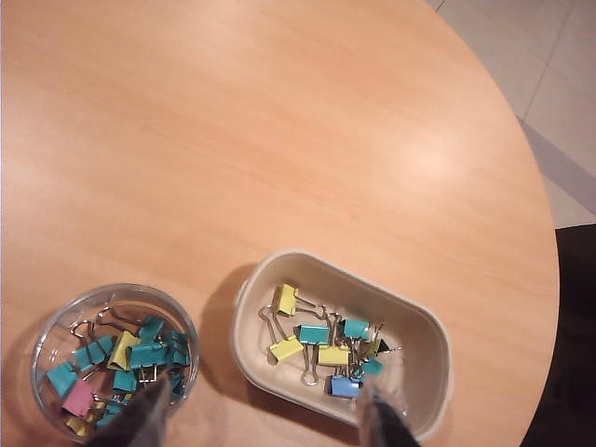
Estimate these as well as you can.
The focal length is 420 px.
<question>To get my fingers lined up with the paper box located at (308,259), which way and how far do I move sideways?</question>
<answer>0.4 inches right</answer>
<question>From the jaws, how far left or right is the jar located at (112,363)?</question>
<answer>5.0 inches left</answer>
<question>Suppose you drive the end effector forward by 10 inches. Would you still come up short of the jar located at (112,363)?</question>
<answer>Nope</answer>
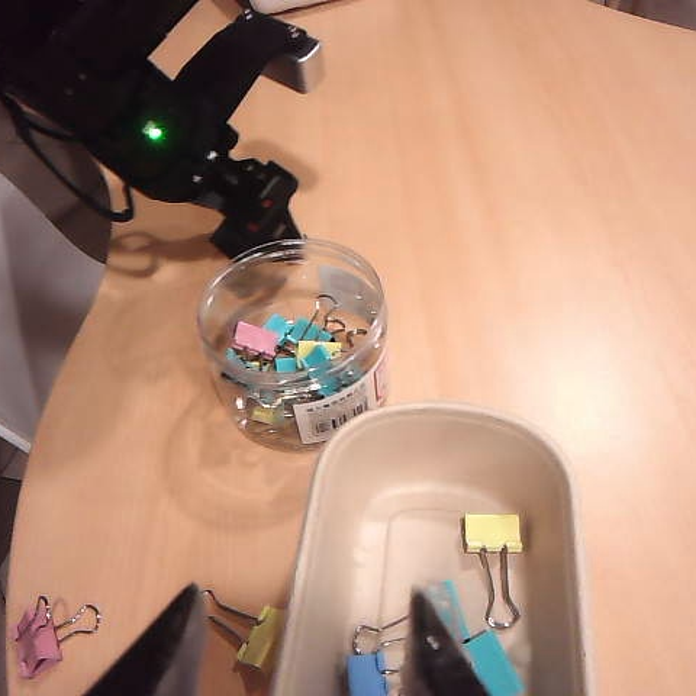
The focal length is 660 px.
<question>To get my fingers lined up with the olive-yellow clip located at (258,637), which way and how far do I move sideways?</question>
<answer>1.5 inches left</answer>
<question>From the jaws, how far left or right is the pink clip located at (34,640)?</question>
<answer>5.6 inches left</answer>
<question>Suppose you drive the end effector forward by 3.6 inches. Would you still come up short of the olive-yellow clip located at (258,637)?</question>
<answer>Yep</answer>
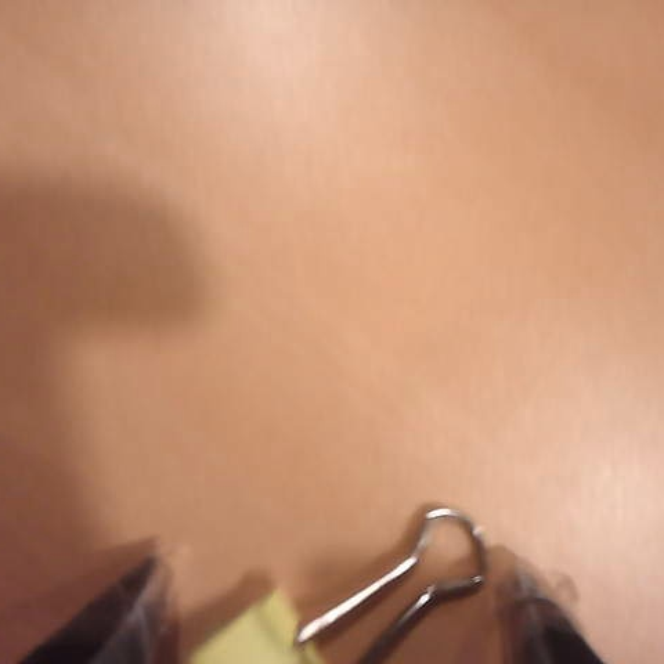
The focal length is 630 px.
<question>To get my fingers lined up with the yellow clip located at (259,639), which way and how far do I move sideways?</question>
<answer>0.5 inches left</answer>
